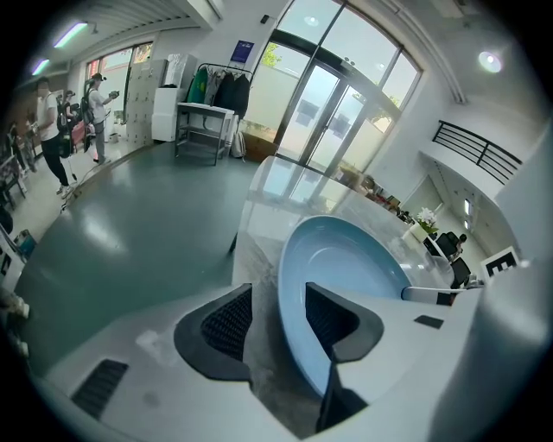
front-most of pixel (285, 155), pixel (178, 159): pixel (178, 159)
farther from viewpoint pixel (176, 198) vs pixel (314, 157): pixel (314, 157)
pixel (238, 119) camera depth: 1.85 m
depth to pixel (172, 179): 1.16 m
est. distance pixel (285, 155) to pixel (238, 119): 1.33 m
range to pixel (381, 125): 2.30 m
